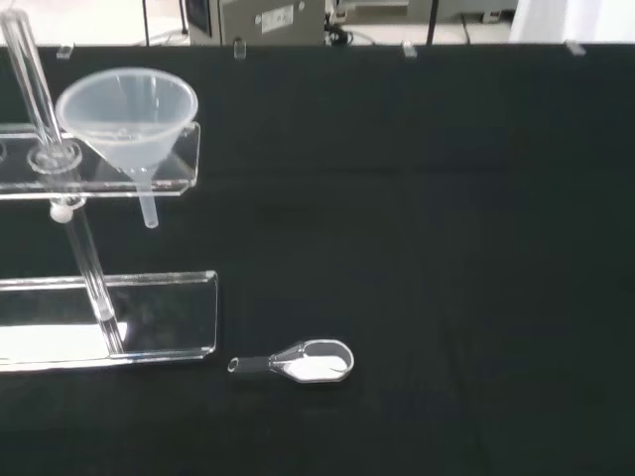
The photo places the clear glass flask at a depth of 522mm.
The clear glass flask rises 19mm from the table.
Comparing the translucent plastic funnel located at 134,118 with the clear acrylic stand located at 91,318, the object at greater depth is the clear acrylic stand.
